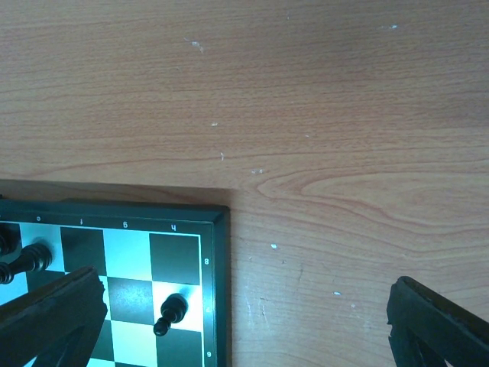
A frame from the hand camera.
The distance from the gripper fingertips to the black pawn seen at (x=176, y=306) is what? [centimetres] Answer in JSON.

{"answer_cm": 10.5}

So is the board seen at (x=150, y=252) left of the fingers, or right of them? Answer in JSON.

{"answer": "left"}

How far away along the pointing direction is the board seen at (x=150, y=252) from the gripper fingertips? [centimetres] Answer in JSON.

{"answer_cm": 7.4}

